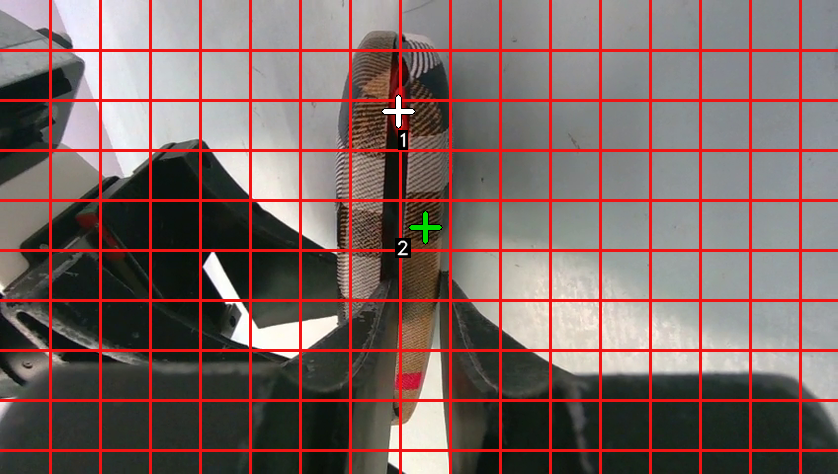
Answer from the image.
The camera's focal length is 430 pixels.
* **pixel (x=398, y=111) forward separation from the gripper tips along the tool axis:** 0.021 metres
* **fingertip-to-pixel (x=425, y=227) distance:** 0.027 metres
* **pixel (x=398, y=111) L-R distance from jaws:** Left by 0.005 metres
